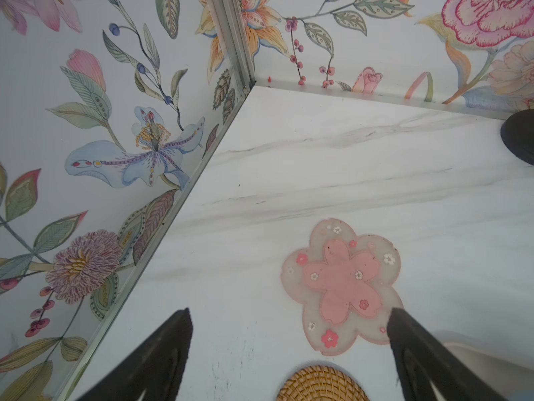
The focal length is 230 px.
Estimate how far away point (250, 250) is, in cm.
31.9
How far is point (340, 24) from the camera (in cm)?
40.3
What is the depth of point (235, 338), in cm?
26.7
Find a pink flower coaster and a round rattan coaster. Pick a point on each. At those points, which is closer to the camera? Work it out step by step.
Pink flower coaster: at (339, 276), depth ≈ 29.0 cm
Round rattan coaster: at (319, 383), depth ≈ 23.6 cm
Comparison: 23.6 < 29.0
Answer: round rattan coaster
